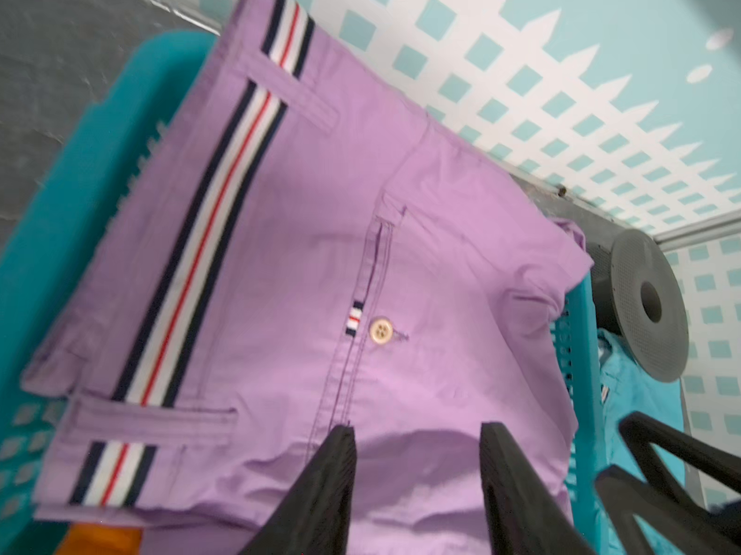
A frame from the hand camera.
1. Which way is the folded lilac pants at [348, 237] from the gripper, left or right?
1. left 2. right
1.
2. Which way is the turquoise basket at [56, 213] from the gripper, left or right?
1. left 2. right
1.
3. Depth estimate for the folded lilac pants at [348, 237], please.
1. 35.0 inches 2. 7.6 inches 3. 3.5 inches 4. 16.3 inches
2.
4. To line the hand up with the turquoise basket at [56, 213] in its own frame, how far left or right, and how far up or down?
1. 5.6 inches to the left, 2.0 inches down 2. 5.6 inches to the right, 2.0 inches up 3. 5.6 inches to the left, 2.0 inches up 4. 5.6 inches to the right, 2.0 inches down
3.
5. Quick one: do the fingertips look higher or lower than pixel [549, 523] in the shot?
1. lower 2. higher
2.
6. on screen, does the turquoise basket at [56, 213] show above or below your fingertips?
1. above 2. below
1.
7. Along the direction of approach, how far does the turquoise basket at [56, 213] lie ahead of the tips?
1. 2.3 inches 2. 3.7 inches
1.
